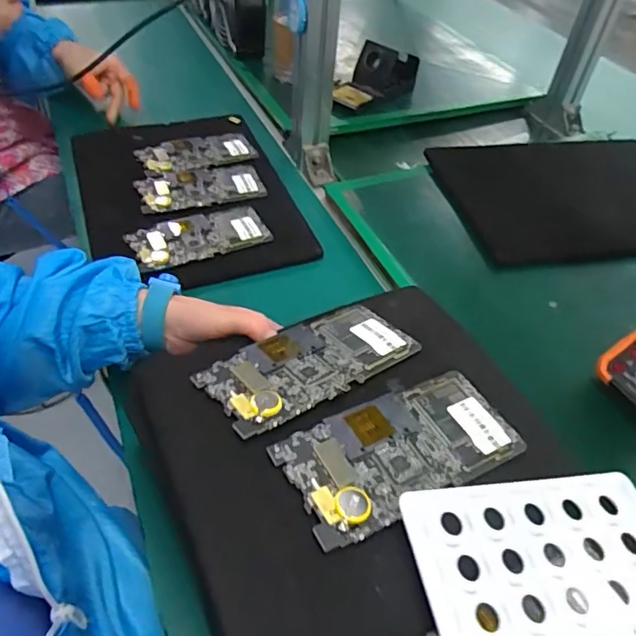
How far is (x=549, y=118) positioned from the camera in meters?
0.877

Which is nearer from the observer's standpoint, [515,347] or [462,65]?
[515,347]

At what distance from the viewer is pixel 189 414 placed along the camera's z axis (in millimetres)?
341

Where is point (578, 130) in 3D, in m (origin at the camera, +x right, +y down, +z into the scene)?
(0.412, -0.296, 0.841)

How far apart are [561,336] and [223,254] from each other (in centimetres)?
37.3

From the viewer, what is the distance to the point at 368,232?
2.098 ft

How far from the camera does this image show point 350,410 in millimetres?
342

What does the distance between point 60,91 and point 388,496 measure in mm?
828

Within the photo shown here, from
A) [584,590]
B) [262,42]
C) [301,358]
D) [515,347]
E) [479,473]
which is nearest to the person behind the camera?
[584,590]

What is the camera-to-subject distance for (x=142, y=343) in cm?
44.0

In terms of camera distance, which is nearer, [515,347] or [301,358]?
[301,358]

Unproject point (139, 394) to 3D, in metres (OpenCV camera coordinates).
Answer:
(-0.125, 0.054, 0.374)

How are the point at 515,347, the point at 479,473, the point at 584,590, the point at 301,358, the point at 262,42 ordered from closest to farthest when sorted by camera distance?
the point at 584,590, the point at 479,473, the point at 301,358, the point at 515,347, the point at 262,42

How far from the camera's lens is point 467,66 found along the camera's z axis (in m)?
0.981

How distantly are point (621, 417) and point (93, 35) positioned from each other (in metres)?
1.176

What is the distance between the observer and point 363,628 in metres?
0.261

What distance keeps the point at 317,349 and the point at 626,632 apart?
0.241 meters

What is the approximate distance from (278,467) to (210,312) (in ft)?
0.523

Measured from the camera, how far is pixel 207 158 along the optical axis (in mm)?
725

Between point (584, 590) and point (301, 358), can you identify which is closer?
point (584, 590)

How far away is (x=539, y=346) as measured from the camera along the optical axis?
1.807ft

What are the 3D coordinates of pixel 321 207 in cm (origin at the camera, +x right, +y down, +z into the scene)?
(0.4, -14.1, 67.7)

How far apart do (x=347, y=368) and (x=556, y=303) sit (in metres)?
0.309
